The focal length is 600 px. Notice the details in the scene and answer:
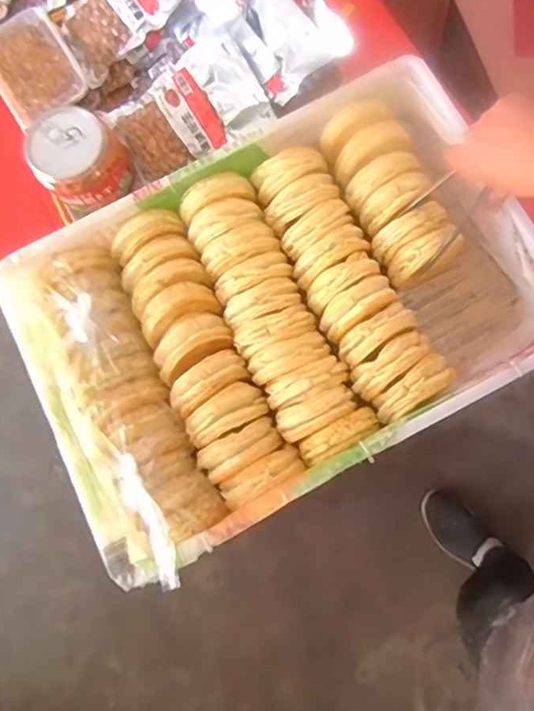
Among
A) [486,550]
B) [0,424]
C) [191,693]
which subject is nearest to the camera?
[486,550]

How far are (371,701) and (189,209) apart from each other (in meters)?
1.273

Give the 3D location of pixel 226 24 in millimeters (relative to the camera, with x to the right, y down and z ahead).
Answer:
(-55, -449, 768)

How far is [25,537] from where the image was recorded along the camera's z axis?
5.533 ft

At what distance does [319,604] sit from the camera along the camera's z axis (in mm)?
1507

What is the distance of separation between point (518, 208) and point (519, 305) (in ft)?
0.468

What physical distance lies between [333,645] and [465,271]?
1.083m

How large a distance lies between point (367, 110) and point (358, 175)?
90 mm

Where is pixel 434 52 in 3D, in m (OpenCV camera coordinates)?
(0.414, -0.753, 1.374)

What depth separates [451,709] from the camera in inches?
56.89

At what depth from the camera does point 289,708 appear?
5.025 ft

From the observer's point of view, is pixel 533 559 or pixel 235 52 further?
pixel 533 559

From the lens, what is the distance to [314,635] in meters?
1.515

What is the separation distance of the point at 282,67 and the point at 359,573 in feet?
3.929

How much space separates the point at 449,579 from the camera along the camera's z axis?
4.960 ft

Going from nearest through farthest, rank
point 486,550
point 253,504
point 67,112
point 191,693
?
point 253,504 → point 67,112 → point 486,550 → point 191,693

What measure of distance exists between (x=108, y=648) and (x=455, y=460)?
0.973 m

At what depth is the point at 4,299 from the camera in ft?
2.383

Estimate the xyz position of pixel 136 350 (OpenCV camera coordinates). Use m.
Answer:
(-0.157, -0.010, 0.750)

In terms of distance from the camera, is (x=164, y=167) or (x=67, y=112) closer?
(x=67, y=112)

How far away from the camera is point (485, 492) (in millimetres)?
1506

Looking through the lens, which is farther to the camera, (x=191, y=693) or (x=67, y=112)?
(x=191, y=693)

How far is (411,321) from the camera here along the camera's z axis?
2.334 feet
